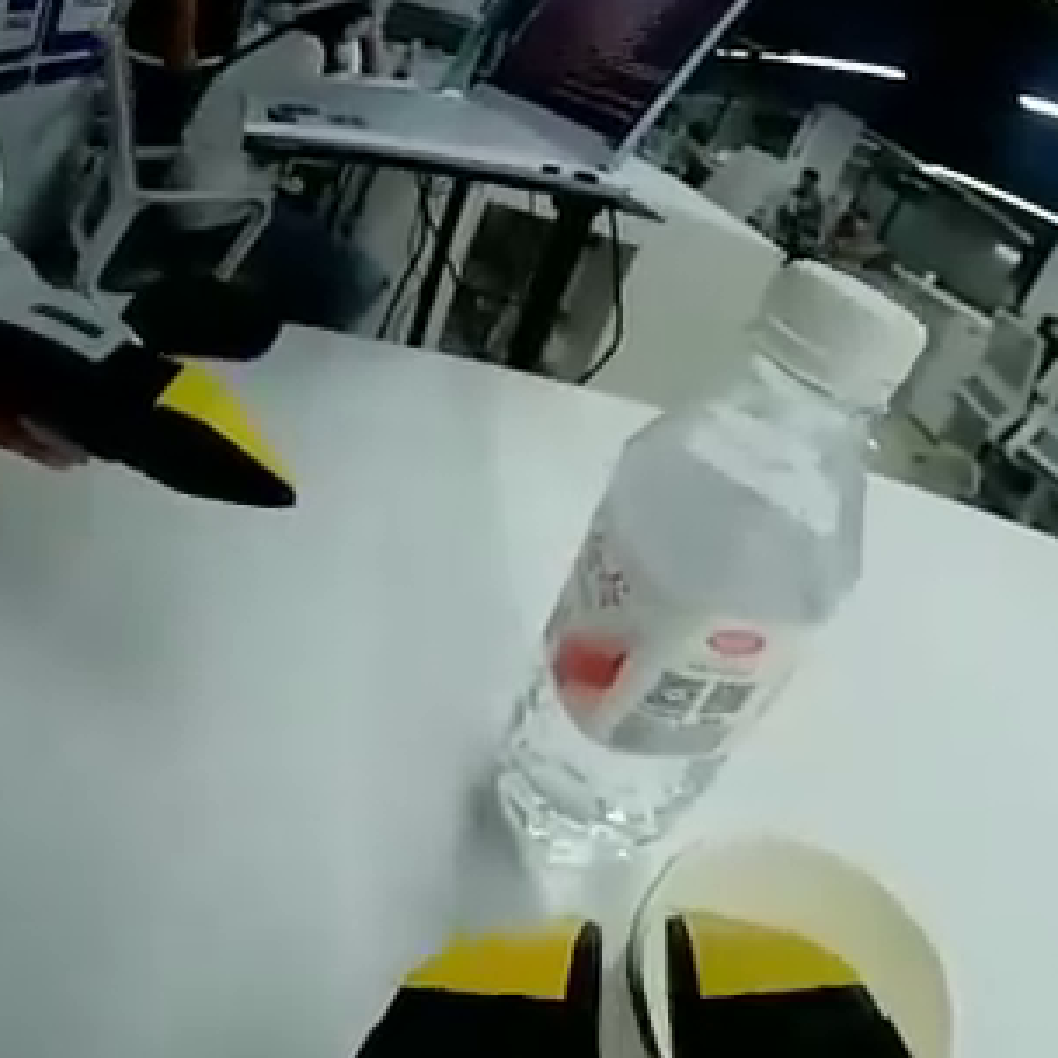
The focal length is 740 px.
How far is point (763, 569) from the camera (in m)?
0.146
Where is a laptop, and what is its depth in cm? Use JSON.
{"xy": [642, 5], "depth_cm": 43.5}
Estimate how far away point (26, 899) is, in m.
0.132
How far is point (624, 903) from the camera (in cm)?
21.3
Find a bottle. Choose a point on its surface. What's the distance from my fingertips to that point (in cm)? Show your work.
Where the fingertips would meet: at (685, 891), depth ≈ 12.8 cm
Bottle: at (718, 551), depth ≈ 14.6 cm
Forward = object depth − fingertip depth = 14.6 − 12.8 = 1.8 cm
Right of the fingertips ≈ 0.7 cm
Down from the fingertips ≈ -6.3 cm
Total distance = √(forward² + right² + down²) = √(1.8² + 0.7² + (-6.3)²) = 6.6 cm
